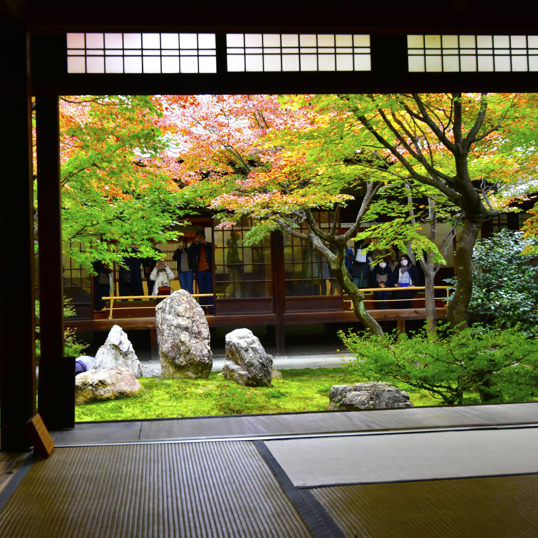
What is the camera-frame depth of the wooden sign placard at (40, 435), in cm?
270.1
